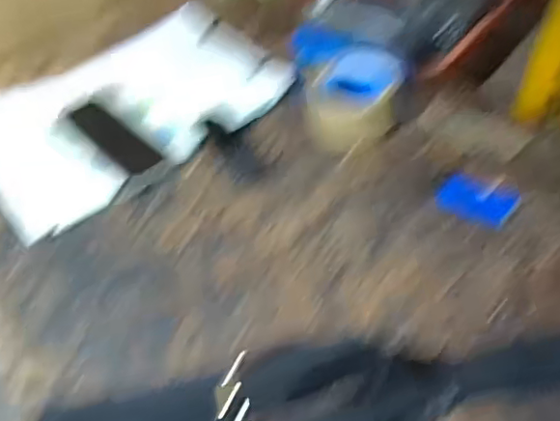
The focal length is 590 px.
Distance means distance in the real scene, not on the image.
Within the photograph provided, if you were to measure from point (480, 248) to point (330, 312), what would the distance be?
0.151 m

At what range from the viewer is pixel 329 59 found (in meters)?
0.678

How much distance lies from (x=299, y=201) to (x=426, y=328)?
7.14 inches

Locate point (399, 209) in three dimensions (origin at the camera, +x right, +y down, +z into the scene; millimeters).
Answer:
(117, -1, 581)

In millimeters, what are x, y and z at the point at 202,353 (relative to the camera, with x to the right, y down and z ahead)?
(-67, 123, 511)

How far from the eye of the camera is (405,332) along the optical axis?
50.2cm

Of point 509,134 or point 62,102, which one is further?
point 62,102

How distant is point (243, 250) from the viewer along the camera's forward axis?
1.873ft

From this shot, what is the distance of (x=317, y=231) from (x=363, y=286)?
0.246ft

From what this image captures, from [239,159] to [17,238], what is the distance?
9.55 inches

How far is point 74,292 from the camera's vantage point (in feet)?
1.833

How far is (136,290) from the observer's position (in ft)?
1.811

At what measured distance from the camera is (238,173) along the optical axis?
63.8 cm

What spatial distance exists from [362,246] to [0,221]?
1.236ft

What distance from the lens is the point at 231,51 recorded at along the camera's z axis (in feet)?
2.493

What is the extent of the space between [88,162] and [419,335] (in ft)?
1.296

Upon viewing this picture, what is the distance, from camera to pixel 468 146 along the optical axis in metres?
0.628

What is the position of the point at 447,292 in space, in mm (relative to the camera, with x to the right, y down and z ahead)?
(147, 71, 520)

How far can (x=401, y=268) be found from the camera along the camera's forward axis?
53.9 cm

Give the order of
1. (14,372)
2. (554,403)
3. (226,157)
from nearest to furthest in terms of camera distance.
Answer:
(554,403) < (14,372) < (226,157)

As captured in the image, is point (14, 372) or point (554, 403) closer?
point (554, 403)

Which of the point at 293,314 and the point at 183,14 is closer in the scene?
the point at 293,314

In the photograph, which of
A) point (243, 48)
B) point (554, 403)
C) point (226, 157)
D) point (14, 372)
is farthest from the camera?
point (243, 48)
